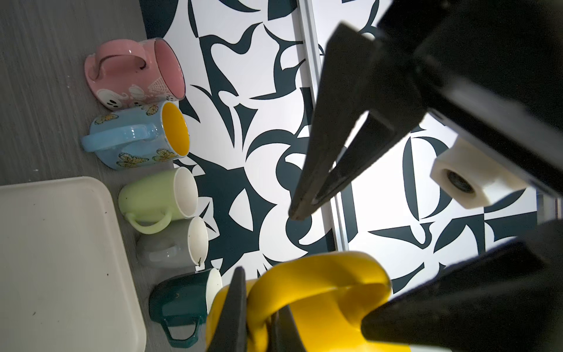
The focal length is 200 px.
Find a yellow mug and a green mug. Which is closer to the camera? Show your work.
Yellow mug: at (294, 284), depth ≈ 7.5 cm
Green mug: at (159, 199), depth ≈ 30.3 cm
Comparison: 7.5 < 30.3
Answer: yellow mug
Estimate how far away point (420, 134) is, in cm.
52.7
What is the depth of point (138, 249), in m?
0.338
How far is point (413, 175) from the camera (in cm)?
53.8
